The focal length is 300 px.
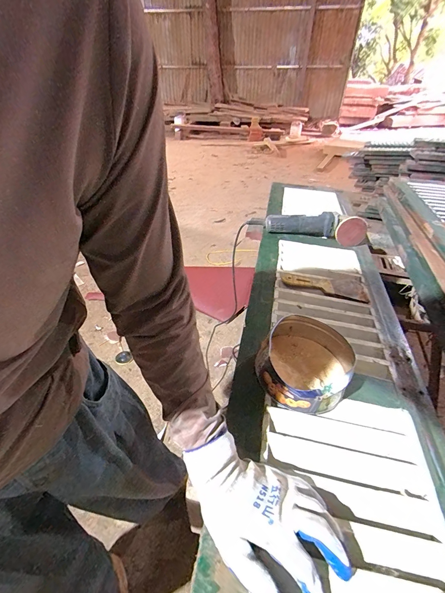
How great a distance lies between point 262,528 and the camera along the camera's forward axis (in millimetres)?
296

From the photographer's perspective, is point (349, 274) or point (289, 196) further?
point (289, 196)

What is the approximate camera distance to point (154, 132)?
22.6 cm

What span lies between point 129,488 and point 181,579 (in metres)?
0.61

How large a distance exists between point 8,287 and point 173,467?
2.609 ft

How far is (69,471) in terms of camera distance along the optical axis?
38.0cm

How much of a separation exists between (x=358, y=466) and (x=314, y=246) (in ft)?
2.02

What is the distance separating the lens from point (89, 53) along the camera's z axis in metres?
0.16

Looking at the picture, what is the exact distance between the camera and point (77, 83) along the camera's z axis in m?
0.17

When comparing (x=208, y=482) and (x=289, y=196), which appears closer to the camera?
(x=208, y=482)

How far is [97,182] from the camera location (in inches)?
8.27

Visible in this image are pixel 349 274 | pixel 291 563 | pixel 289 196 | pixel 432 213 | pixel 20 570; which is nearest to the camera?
pixel 291 563

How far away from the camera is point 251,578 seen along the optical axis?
0.28 metres

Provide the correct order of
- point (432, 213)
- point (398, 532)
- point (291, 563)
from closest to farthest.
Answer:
point (291, 563) < point (398, 532) < point (432, 213)

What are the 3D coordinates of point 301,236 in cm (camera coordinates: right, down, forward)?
(24.1, -18.2, 90.1)

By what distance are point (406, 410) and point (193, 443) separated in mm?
356

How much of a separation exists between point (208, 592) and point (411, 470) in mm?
296

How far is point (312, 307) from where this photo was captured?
644 millimetres

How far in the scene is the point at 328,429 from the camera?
43.8cm

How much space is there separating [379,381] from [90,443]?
469 millimetres

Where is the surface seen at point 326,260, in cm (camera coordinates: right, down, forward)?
(29.2, -10.3, 83.3)

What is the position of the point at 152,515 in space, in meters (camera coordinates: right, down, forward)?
(-0.178, 0.559, 0.754)

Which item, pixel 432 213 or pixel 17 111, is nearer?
pixel 17 111
